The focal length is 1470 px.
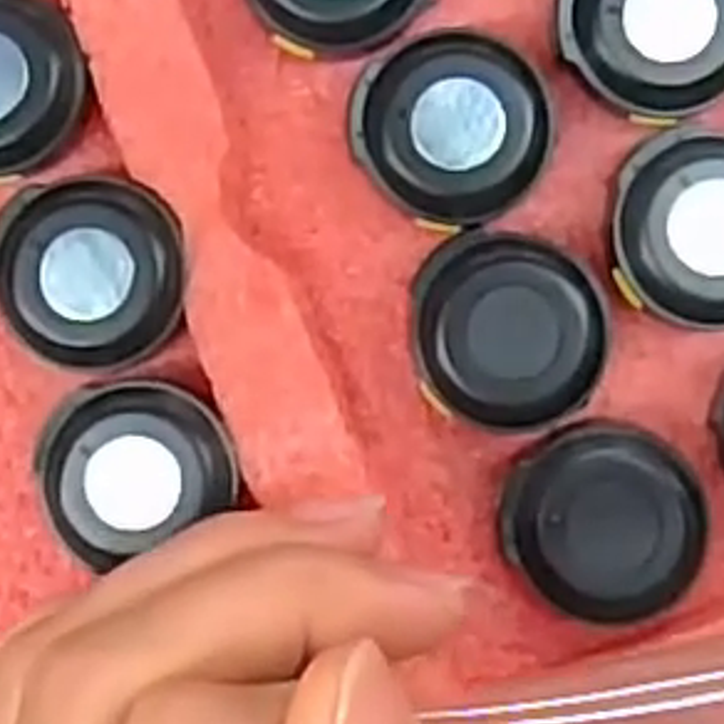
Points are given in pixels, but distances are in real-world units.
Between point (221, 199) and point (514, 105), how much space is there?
0.152ft

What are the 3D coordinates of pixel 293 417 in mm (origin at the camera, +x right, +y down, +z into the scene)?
(-10, 8, 221)

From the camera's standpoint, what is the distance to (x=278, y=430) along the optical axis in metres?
0.22

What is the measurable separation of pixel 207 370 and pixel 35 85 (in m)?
0.05

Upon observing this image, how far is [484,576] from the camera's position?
23.4 centimetres

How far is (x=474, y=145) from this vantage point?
0.22 metres

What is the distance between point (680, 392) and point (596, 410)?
0.01 meters

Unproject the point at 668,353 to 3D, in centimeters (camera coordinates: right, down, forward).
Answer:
(4.8, -0.2, 23.2)

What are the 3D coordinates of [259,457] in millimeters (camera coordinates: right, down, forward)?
(-15, 14, 223)

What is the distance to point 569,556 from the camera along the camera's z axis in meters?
0.22

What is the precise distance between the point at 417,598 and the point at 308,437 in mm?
42

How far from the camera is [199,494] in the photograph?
22.2 centimetres

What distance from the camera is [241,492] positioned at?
0.731 ft

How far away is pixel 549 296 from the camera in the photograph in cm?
22.0

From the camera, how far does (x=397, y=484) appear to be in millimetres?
234

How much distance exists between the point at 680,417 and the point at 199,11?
0.10m

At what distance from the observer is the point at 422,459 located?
0.23 meters
